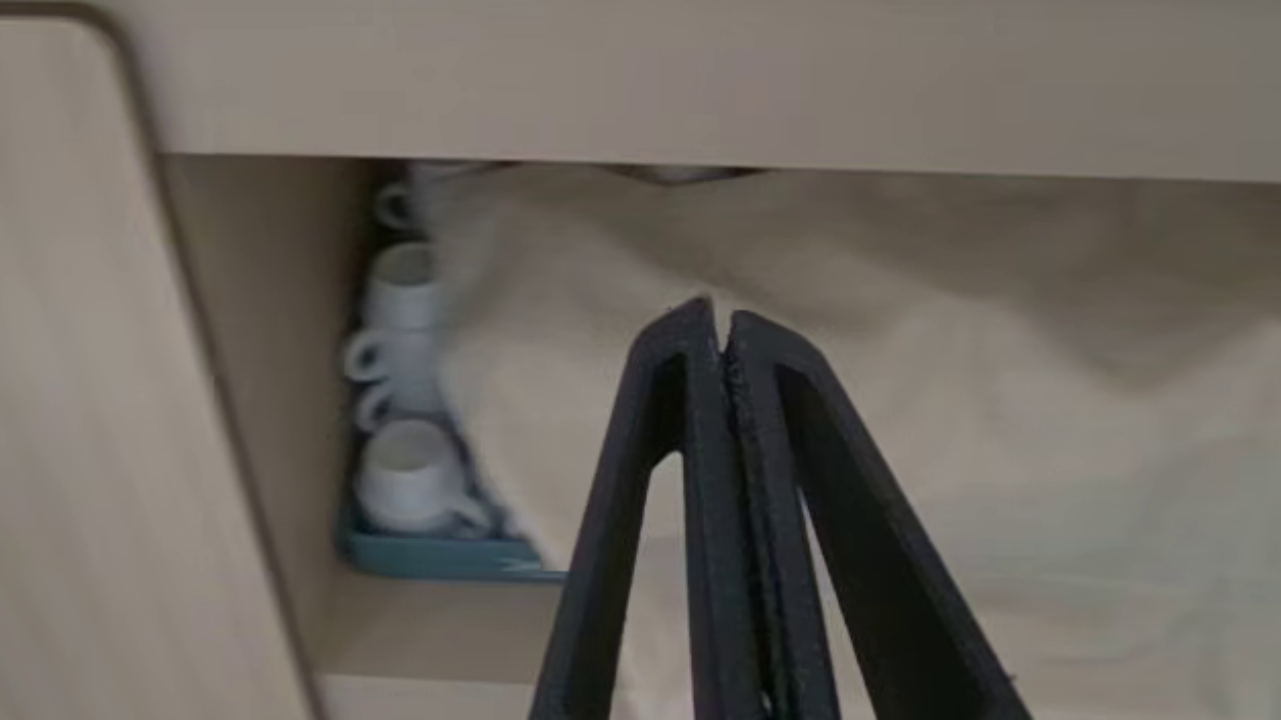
| width of the cup located at [411, 486] in scene | 2.9 inches |
| the cup located at [411, 486] camera distance | 34.4 inches |
